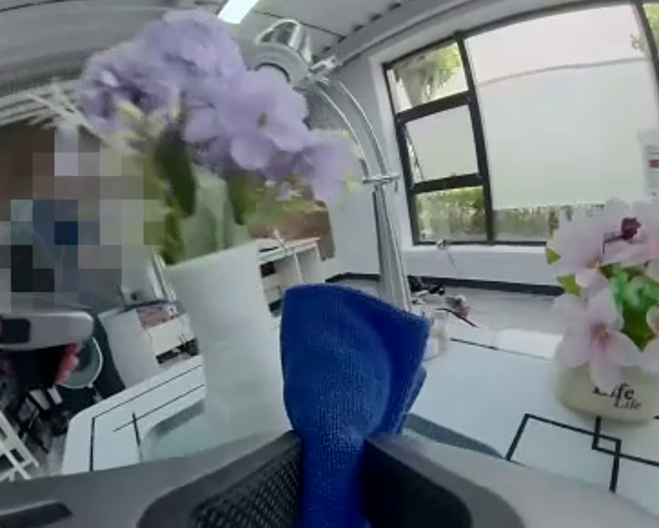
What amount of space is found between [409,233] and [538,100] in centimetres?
109.8

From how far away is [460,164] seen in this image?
156.5 cm

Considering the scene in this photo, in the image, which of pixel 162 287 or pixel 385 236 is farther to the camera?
pixel 162 287

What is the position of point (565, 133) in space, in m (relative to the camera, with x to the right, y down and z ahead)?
(1.159, -0.712, 1.086)

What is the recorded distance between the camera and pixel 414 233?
1.88m

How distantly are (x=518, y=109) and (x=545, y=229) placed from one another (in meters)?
0.67

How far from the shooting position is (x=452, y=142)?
155.6 cm

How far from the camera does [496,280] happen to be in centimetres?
143.6

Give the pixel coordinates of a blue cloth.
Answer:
(340, 391)

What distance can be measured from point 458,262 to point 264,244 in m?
1.18

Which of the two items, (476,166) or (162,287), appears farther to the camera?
(476,166)

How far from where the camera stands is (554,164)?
116.8 cm

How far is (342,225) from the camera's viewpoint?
7.029ft

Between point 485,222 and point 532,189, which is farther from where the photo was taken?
point 485,222

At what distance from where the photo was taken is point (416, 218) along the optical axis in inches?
73.97

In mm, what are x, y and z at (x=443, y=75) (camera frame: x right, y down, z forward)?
(655, -1152, 1455)

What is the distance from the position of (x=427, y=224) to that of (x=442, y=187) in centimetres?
27.0

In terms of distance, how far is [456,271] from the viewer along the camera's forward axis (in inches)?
63.26
